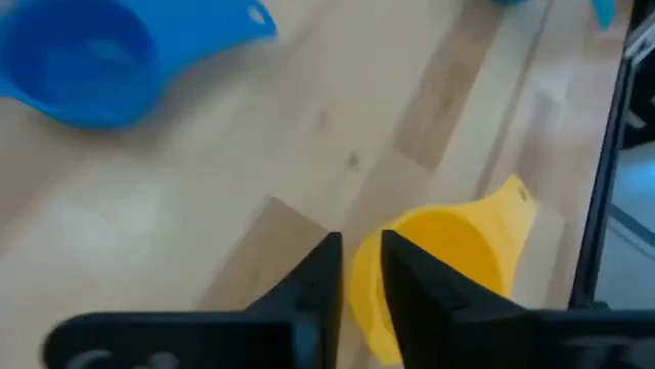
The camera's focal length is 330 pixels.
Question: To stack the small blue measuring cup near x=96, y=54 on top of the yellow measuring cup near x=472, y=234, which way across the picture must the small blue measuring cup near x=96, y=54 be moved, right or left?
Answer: Right

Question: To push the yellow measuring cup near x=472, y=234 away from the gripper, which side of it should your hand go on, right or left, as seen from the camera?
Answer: Left

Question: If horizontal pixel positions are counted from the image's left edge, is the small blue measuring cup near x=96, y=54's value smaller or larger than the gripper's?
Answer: Smaller

